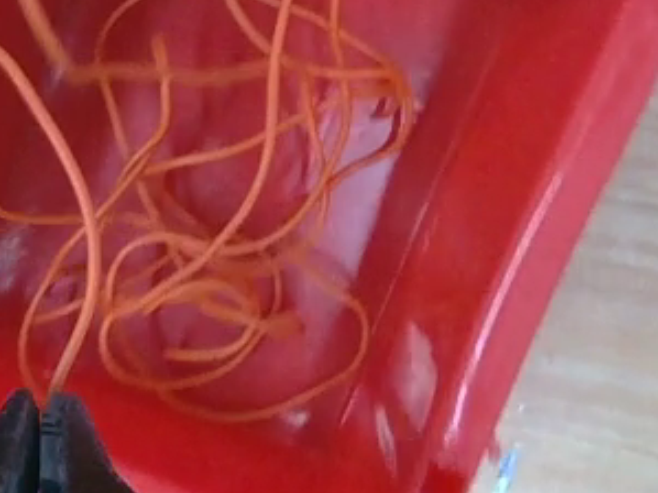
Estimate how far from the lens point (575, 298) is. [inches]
9.5
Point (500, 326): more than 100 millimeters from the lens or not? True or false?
true
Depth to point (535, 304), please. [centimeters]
16.3
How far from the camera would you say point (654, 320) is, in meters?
0.242
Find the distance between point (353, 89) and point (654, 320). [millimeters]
88
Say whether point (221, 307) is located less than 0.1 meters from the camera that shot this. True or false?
false
